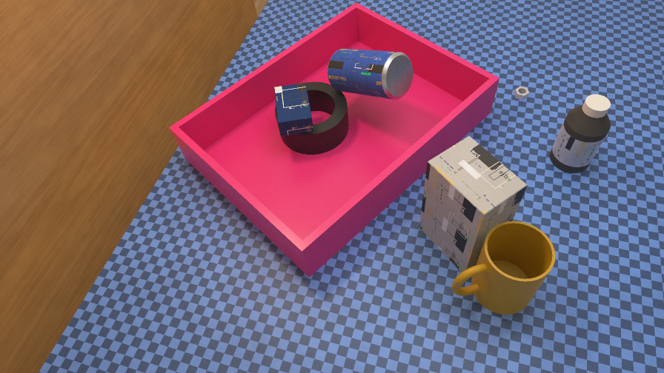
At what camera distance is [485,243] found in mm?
541

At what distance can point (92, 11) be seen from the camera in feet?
2.387

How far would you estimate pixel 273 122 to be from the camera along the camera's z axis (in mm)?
807

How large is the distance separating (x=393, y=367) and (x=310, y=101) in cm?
43.4

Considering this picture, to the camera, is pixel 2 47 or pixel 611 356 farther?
pixel 2 47

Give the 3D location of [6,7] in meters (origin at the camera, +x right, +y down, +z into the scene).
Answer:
(-0.403, -0.222, 0.597)

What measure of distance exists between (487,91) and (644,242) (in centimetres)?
29.2

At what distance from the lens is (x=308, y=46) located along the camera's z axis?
0.822 m

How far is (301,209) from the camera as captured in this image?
2.301 ft

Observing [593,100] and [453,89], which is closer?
[593,100]

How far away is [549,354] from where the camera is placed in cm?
56.0

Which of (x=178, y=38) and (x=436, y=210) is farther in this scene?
(x=178, y=38)

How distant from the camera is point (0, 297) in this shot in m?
0.671

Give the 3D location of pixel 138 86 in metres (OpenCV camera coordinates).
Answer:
(-0.346, -0.178, 0.861)

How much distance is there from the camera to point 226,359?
58.8 centimetres

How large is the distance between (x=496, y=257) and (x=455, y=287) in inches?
3.92

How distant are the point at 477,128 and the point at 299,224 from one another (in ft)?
1.064
